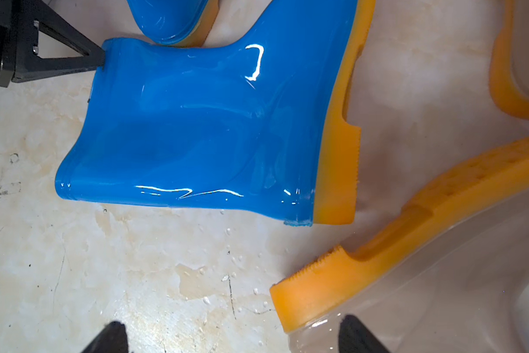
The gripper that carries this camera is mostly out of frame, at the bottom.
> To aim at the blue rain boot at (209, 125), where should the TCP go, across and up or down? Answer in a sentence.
Jog 2.2 centimeters left and 0.5 centimeters up.
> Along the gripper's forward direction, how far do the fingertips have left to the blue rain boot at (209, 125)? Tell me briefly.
Around 18.1 centimeters forward.
